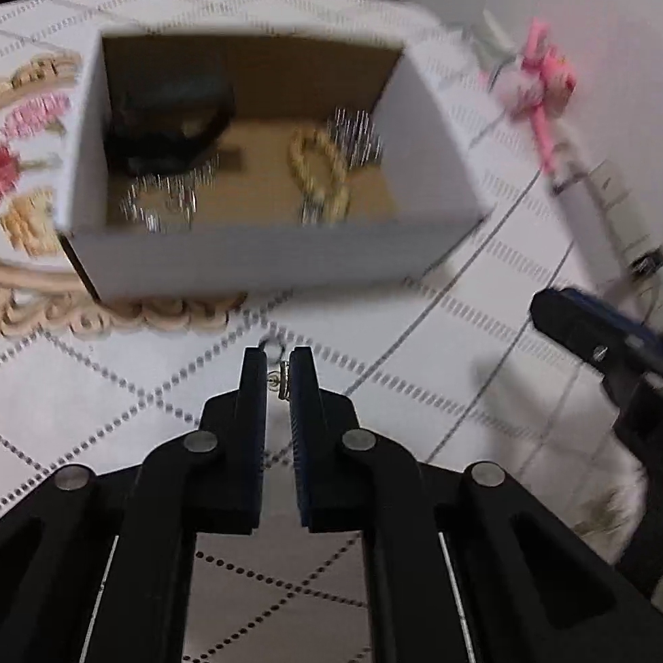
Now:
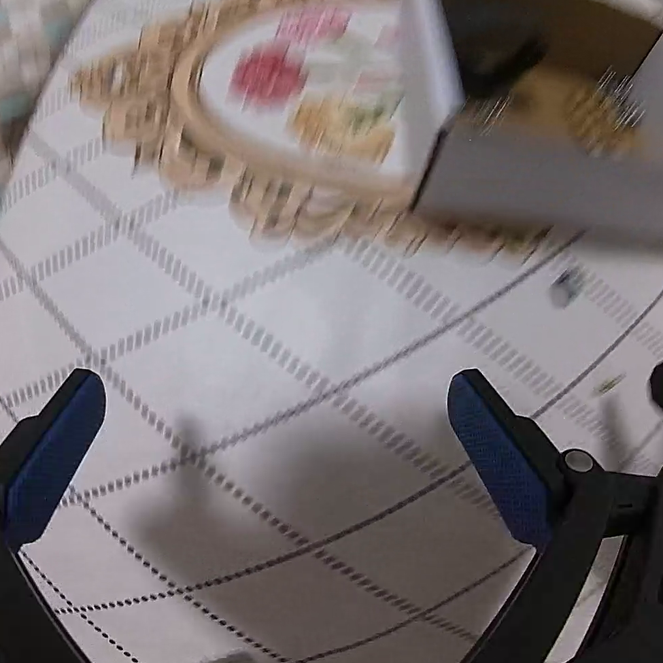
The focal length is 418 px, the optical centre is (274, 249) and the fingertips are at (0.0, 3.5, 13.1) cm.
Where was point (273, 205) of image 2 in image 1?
out of view
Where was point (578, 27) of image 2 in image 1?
[299, 70]
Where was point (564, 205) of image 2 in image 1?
[254, 275]
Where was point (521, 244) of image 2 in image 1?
[211, 318]
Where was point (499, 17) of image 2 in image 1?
[186, 84]
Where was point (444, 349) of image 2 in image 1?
[147, 421]
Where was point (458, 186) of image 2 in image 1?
[118, 278]
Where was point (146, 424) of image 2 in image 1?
out of view
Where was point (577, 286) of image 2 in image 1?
[278, 350]
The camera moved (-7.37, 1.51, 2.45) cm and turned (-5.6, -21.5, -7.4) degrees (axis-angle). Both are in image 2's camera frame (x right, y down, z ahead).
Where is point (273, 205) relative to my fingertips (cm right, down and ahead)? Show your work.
Match in image 1: out of view, so can't triangulate
Estimated depth ≈ 19.6 cm
Right of the camera = (x - centre x) * depth / focal length = (273 - 274) * 19.6 / 418 = 0.0 cm
Down from the camera = (y - centre y) * depth / focal length = (205 - 249) * 19.6 / 418 = -2.1 cm
From the fingertips = (right, down, depth) - fingertips = (0.0, -2.1, 19.6) - (0.0, 3.5, 13.1) = (0.0, -5.6, 6.5) cm
Would the fingertips close on that exact spot? no
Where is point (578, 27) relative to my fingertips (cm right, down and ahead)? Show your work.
Match in image 1: (299, 70)
Lens distortion: too large to triangulate
Estimated depth ≈ 17.2 cm
Right of the camera ≈ 18.1 cm
Down from the camera ≈ -13.2 cm
From the fingertips = (right, down, depth) - fingertips = (18.1, -13.2, 17.2) - (0.0, 3.5, 13.1) = (18.1, -16.7, 4.1) cm
Would the fingertips close on that exact spot? no
